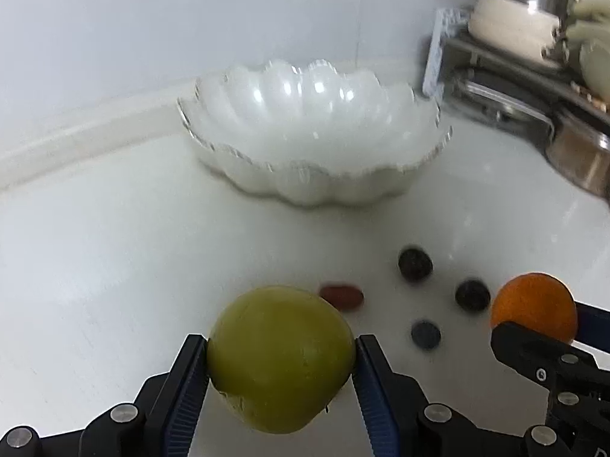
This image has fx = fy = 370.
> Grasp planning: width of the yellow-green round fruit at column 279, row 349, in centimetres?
Something like 4.3 centimetres.
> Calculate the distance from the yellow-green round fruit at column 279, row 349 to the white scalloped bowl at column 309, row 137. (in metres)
Best guess: 0.374 metres.
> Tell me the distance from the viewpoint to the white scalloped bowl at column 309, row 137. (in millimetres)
434 millimetres.
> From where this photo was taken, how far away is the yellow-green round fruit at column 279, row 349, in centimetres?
Roughly 10.0 centimetres from the viewpoint.
